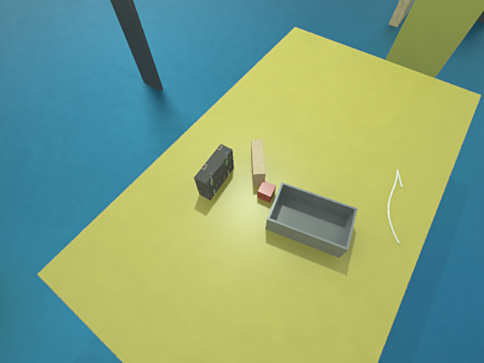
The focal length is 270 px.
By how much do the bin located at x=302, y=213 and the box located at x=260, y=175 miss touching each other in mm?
about 61 mm

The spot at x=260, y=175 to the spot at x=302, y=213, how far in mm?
about 187 mm

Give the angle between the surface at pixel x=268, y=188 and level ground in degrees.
about 0 deg

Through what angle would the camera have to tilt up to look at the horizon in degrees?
about 60 deg

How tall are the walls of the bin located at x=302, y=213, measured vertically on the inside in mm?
about 79 mm

